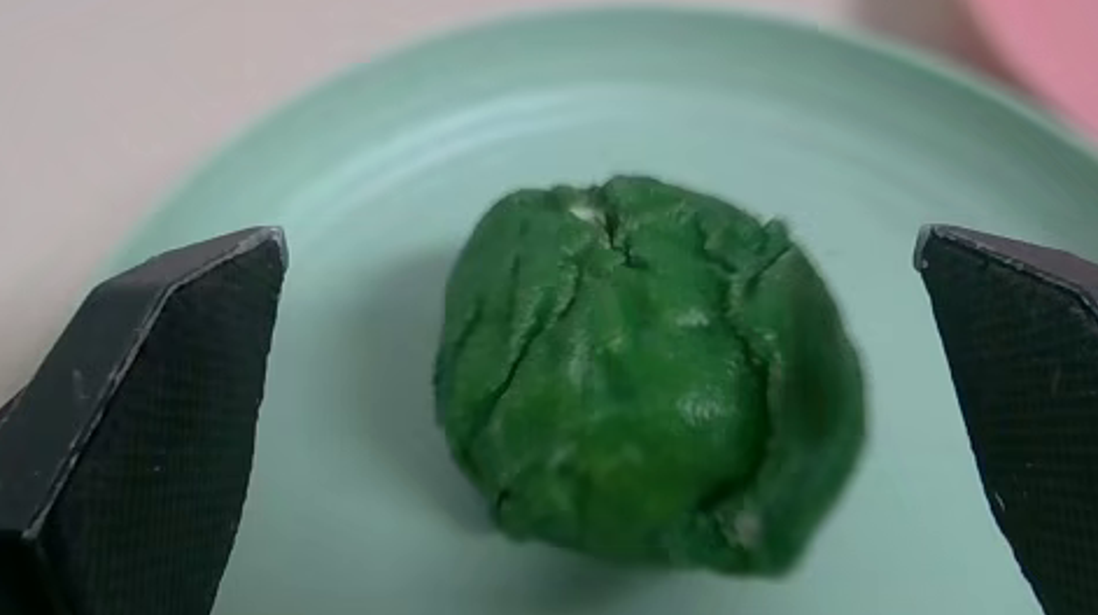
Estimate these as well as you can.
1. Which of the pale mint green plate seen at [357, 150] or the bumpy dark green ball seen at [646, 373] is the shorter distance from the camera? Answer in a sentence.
It looks like the bumpy dark green ball is nearer.
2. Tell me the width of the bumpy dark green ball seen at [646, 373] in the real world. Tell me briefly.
roughly 5.9 centimetres
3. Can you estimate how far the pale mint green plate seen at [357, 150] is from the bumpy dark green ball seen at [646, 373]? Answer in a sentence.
That's roughly 10.0 centimetres.
